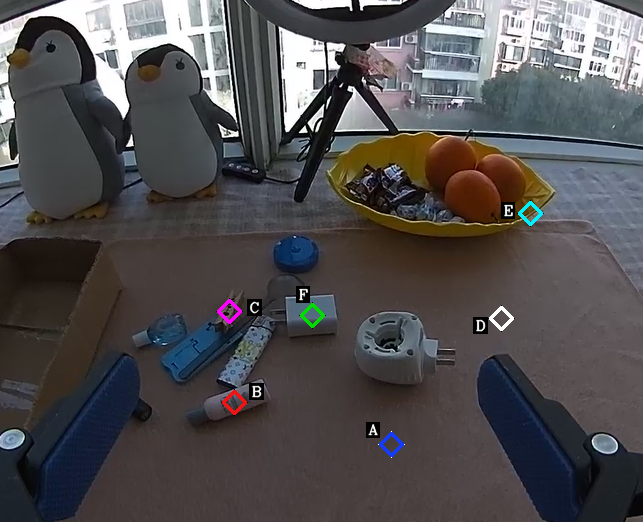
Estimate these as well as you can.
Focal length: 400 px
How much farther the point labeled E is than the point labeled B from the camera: 6.0 in.
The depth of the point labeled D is 15.3 in.
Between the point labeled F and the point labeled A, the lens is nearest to the point labeled A.
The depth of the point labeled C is 14.9 in.
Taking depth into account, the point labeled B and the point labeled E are 16.1 in apart.
